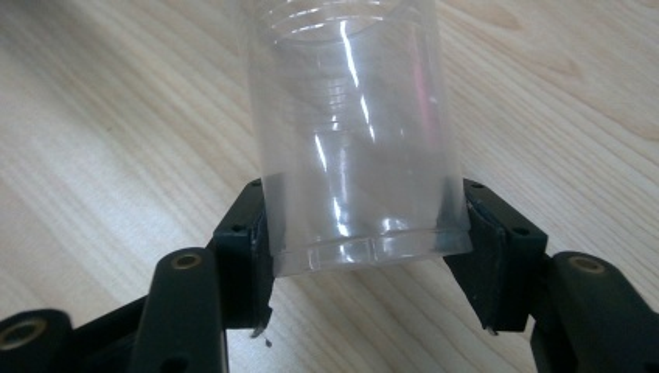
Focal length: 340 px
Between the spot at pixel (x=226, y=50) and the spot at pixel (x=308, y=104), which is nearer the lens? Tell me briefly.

Looks like the spot at pixel (x=308, y=104).

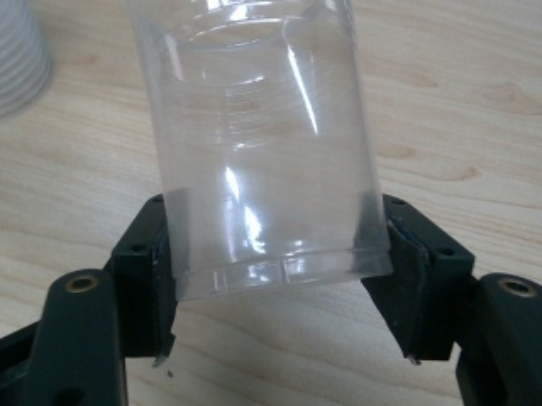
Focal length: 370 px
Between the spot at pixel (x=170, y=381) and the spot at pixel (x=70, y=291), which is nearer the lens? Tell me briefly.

Looks like the spot at pixel (x=70, y=291).

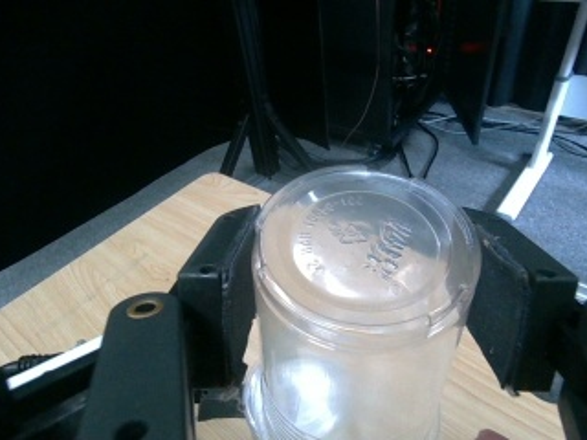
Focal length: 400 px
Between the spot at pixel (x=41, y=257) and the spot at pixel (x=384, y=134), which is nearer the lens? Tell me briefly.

Looks like the spot at pixel (x=41, y=257).

